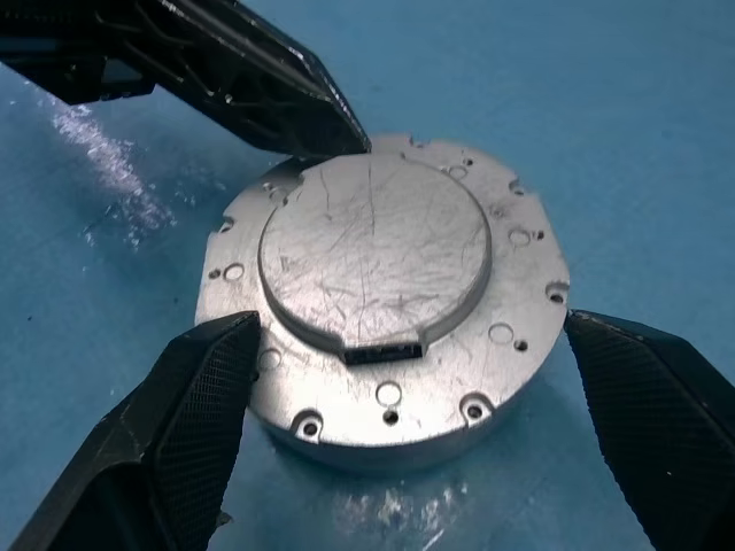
At what distance from the camera does the lid seen at (379,247) appear (centimeters)? Leave out the unit.
10.5
The closed motor housing seen at (391,442) — depth (centimeters)? Leave out the unit.
8.7
What distance is there between the closed motor housing seen at (391,442) and the lid seen at (379,247) (centimeters)? Leave out the unit.
4.3
Range to pixel (391,532) (centimeters)? Leave out the unit.
11.5
Compared with pixel (82,498), is pixel (41,23) farther from the camera? True or false?
true
Can you tell if pixel (546,343) is more than 6.5 centimeters away from the camera? True or false?
true
